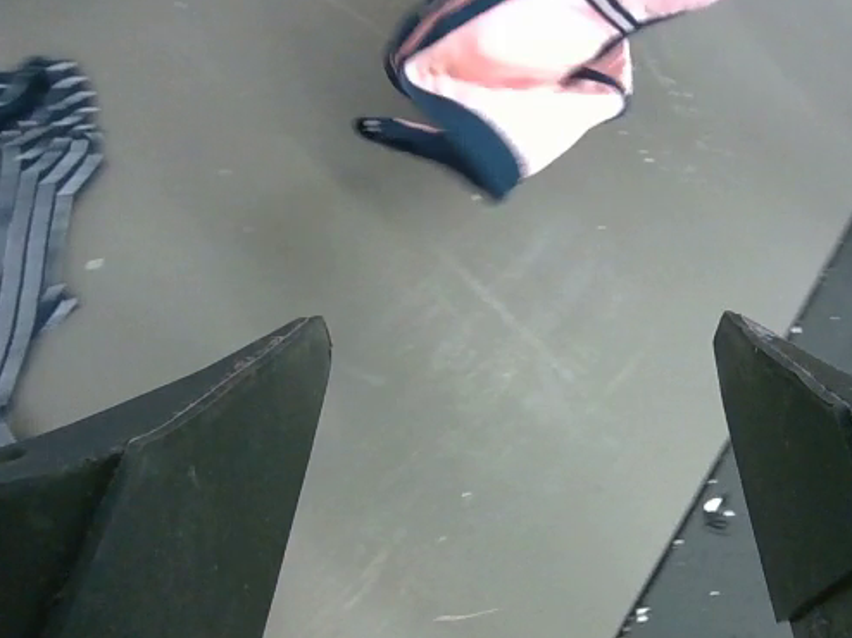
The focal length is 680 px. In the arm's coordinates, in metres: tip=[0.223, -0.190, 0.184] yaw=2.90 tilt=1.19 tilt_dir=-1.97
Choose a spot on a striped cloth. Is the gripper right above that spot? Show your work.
Striped cloth: pixel (28, 142)
Spot straight below the gripper: (383, 393)
Offset right in the picture ≈ -0.146 m
Offset up in the picture ≈ 0.087 m
Picture right, in the arm's axes = (cos(yaw), sin(yaw)) = (cos(2.90), sin(2.90)) = (-0.971, 0.239)
Picture up, in the arm's axes = (-sin(yaw), cos(yaw)) = (-0.239, -0.971)
Move = offset right × picture right + offset up × picture up = -0.146 × (-0.971, 0.239) + 0.087 × (-0.239, -0.971) = (0.121, -0.119) m
Goal = tip + move = (0.223, -0.190) + (0.121, -0.119) = (0.344, -0.309) m
Length of the move = √(0.121² + (-0.119)²) = 0.170 m
Lined up (within 0.02 m)? 0.170 ≥ 0.02, so no
